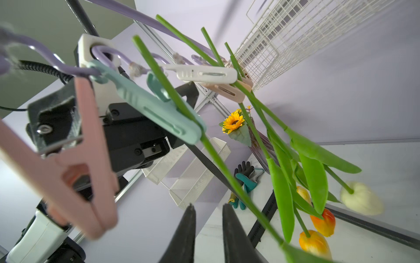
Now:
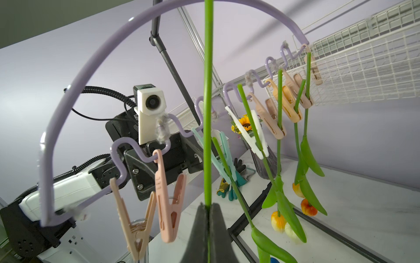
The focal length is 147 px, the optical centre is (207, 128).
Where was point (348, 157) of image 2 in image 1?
[358, 124]
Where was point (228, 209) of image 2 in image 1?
[242, 220]
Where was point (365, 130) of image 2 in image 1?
[364, 86]
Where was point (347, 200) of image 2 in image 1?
[370, 175]
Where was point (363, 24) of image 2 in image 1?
out of view
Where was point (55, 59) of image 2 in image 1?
hidden
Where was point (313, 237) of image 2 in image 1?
[339, 232]
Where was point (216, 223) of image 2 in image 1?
on the gripper
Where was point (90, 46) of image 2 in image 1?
hidden
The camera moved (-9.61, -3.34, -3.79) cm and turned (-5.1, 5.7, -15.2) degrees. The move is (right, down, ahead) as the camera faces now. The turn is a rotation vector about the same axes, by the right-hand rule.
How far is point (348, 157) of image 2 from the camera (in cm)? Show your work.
Same point in image 1: (358, 124)
Lens distortion: small
Corrected for the turn = (358, 124) rotated by (5.1, -5.7, 15.2) degrees = (328, 146)
Shift in x = 328 - 348 = -20 px
Pixels from centre = 328 - 207 = 121 px
Depth = (focal length * move right - pixels from centre * move ahead) / shift = (147 * (-9.61) - 121 * (-3.79)) / (-20) = (-1412.67 - (-458.59)) / (-20) = -954.08 / (-20) = 47.7 cm
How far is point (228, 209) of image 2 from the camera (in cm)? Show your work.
Same point in image 1: (242, 220)
Lens distortion: small, but non-square pixels can throw off triangulation
Depth ~ 60.8 cm
